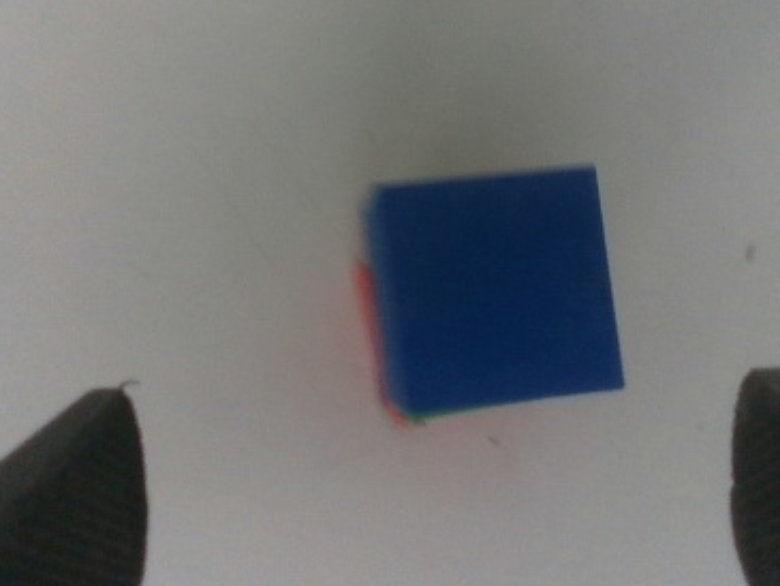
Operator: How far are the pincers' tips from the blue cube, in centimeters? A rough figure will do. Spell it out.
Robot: nine centimetres
